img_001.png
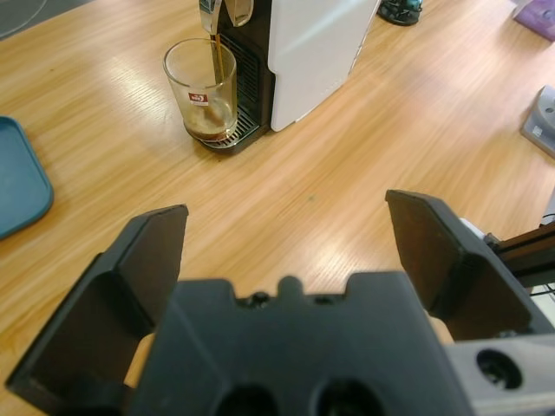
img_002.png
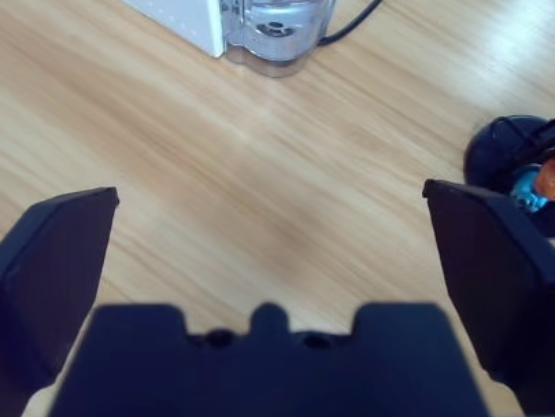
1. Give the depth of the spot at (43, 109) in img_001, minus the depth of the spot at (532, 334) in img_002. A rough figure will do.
26 cm
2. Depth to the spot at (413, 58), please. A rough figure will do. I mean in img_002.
38 cm
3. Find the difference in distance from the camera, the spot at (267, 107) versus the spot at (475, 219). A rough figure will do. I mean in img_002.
26 cm
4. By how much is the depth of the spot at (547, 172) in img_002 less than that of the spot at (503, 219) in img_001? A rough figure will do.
9 cm
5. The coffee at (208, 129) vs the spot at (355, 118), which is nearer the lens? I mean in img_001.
The coffee at (208, 129)
